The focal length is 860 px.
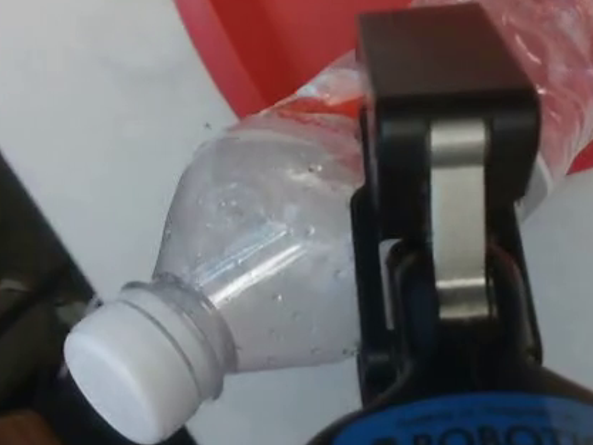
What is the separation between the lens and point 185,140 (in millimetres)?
545

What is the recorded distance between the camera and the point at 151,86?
53.4 cm

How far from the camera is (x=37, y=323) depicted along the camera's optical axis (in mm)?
1518

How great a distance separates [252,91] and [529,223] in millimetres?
171

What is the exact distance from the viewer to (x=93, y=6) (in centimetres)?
52.1

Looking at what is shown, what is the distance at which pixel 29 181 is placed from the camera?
608mm

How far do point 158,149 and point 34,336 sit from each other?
104.8 centimetres

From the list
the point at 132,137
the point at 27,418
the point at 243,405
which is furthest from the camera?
the point at 27,418

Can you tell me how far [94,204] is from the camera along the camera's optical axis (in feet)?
1.96

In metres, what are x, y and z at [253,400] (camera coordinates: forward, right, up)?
(0.638, -0.032, -0.133)

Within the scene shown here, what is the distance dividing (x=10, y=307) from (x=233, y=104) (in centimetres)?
97.1

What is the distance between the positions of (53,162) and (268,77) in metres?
0.19

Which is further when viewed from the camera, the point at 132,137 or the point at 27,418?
the point at 27,418

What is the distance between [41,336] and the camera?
1518mm

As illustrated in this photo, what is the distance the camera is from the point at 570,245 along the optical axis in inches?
19.05

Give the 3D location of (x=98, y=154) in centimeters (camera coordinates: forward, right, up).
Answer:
(57.6, -13.0, 4.5)

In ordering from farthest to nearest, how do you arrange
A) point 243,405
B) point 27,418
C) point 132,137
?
1. point 27,418
2. point 243,405
3. point 132,137

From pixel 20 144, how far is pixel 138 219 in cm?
9.5

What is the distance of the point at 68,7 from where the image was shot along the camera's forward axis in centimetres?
52.8

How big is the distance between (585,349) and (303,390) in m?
0.20

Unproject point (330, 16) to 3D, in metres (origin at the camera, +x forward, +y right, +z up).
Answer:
(0.470, 0.018, 0.110)

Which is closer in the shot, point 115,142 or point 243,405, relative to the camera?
point 115,142
